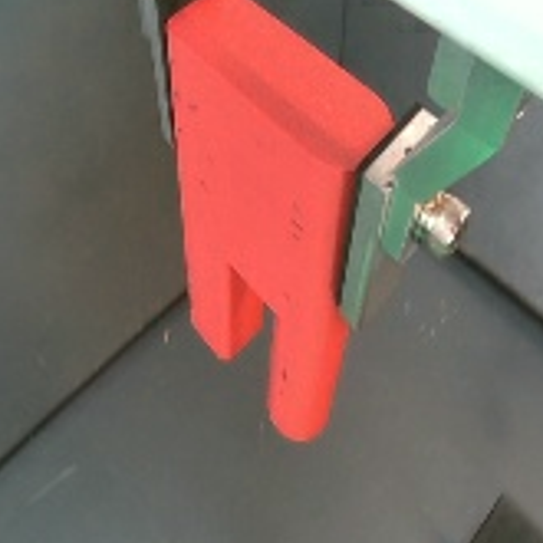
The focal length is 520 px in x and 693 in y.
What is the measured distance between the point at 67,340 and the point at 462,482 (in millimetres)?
243

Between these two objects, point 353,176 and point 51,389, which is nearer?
point 353,176

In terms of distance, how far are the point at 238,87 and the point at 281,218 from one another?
0.03 meters

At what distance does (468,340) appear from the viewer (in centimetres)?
34.9

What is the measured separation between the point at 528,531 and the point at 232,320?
17.5 cm

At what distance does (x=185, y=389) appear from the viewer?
0.32 m

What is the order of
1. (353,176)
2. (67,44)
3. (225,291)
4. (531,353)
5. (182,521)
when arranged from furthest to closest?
1. (531,353)
2. (67,44)
3. (182,521)
4. (225,291)
5. (353,176)

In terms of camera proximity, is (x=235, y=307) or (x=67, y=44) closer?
(x=235, y=307)

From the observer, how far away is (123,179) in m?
0.32

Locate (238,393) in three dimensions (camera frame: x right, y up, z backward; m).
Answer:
(-0.021, -0.058, -0.322)

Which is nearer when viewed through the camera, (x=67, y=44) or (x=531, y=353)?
(x=67, y=44)

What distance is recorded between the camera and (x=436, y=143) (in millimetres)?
100

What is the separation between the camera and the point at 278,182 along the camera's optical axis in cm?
12.6

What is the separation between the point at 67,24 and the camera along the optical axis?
0.30m

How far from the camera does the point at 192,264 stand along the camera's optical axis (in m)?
0.18

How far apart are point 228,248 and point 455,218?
7.3 cm

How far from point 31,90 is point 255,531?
0.749 ft

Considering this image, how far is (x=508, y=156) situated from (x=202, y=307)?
26.3 centimetres

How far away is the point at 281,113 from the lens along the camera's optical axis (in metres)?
0.12

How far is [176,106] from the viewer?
0.14m

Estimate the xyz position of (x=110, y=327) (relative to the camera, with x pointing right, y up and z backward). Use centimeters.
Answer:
(-10.2, -2.7, -32.0)

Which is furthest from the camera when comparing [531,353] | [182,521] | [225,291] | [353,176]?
[531,353]

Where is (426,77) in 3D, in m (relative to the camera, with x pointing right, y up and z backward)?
(0.116, 0.109, -0.394)
